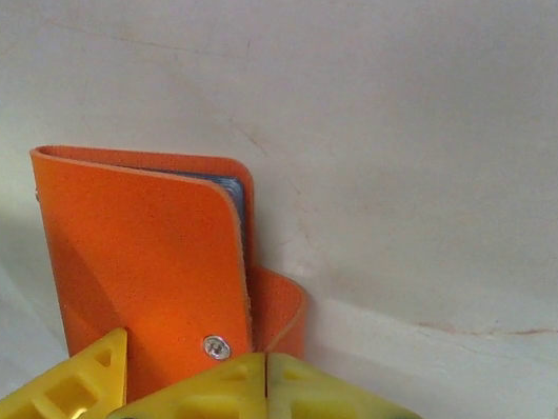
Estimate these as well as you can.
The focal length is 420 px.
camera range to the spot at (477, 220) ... 9.3cm.
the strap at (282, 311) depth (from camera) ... 11.3cm.
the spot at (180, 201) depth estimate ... 9.9cm.
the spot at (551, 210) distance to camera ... 8.8cm.
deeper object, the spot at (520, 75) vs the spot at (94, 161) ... The spot at (94, 161).
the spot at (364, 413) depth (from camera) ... 6.6cm.
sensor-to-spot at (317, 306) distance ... 11.4cm.
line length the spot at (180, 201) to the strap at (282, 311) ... 4.1cm.
